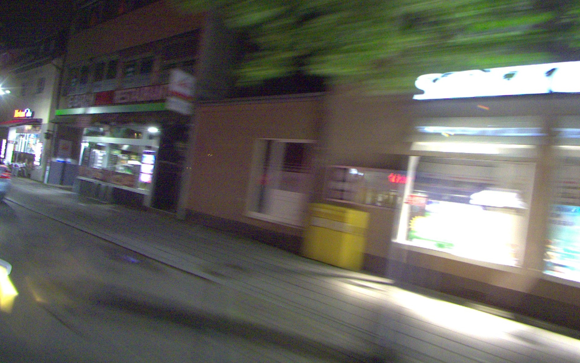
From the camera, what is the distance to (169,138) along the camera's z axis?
1145 cm

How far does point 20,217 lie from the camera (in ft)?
23.2

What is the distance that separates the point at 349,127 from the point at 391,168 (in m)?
1.35

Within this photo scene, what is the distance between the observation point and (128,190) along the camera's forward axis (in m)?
12.0

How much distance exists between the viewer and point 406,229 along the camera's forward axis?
8.67 ft

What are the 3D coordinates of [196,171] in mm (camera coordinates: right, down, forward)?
(-3159, -580, 9925)

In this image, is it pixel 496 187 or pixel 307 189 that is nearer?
pixel 307 189

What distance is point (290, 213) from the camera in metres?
7.85

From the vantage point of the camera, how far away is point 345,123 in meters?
6.94

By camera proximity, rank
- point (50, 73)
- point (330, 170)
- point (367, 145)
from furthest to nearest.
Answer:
point (50, 73), point (330, 170), point (367, 145)

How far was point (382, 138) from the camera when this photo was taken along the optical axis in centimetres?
644

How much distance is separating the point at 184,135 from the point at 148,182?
9.71 ft

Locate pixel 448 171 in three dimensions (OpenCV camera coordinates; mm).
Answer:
(5326, -580, 10114)

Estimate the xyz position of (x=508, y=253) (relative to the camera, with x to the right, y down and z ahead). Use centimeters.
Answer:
(396, 113, 544)

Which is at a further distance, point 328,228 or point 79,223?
point 79,223

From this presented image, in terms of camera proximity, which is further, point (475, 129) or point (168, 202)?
point (168, 202)

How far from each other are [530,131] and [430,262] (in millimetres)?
2720

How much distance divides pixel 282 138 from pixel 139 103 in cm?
701

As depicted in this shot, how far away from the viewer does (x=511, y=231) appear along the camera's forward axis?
545cm

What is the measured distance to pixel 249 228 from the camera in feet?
27.7

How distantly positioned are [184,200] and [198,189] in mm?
691

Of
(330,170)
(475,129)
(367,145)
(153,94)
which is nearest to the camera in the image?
(475,129)

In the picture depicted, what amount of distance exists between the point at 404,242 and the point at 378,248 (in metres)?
3.84
